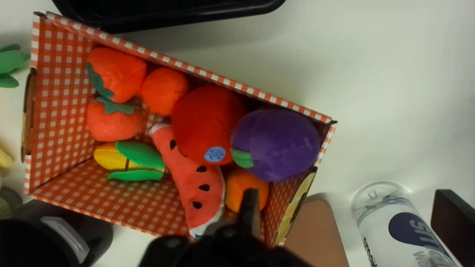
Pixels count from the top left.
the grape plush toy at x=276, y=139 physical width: 80 mm
